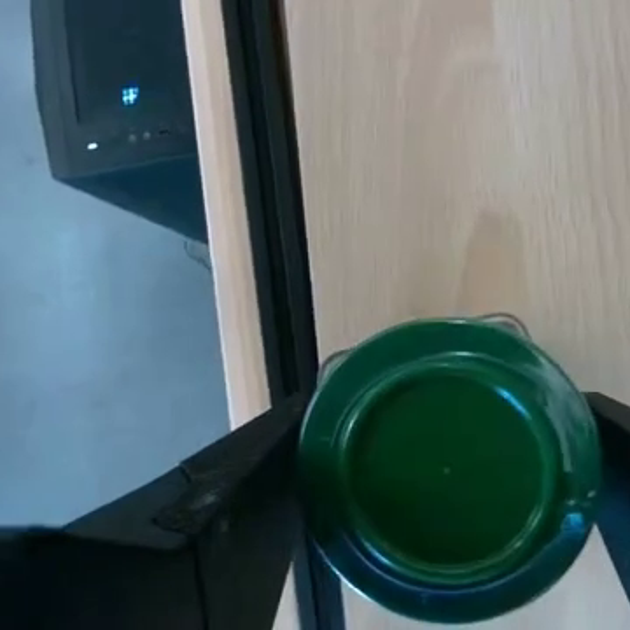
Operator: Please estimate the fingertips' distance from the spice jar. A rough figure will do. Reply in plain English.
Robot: Straight-line range from the fingertips to the spice jar: 35 millimeters.
